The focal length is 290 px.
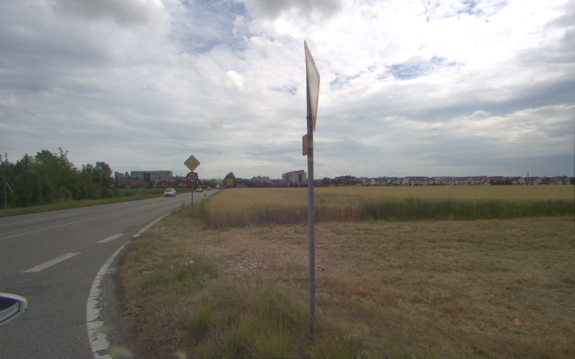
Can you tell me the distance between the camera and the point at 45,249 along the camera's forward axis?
738 centimetres

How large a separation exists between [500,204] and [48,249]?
755 inches

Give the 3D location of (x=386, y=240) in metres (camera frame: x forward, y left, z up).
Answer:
(8.60, -2.88, -1.58)

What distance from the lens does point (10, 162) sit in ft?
101

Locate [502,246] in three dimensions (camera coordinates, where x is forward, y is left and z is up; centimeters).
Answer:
(806, -590, -163)

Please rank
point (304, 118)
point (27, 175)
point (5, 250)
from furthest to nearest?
point (27, 175) > point (5, 250) > point (304, 118)

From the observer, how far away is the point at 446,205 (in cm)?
1519

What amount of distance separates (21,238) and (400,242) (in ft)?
38.5

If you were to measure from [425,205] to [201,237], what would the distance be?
36.2ft

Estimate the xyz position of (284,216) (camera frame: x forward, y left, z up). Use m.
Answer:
(12.41, 0.16, -1.28)

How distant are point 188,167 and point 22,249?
814cm

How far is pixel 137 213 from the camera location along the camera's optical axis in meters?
18.1

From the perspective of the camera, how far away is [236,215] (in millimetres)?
12189

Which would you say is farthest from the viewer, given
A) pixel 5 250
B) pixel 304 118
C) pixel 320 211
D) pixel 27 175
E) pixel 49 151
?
pixel 49 151

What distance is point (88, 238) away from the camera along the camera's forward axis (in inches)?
349

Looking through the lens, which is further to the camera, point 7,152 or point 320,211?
point 7,152

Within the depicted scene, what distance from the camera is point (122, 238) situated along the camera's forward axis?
8.82 m

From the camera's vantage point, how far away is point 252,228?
35.8ft

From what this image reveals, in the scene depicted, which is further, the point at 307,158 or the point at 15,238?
the point at 15,238

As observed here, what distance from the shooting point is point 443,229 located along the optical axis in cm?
1087

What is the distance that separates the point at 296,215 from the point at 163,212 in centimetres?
985

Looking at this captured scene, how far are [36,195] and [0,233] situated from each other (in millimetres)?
28683

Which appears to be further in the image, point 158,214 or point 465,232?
point 158,214
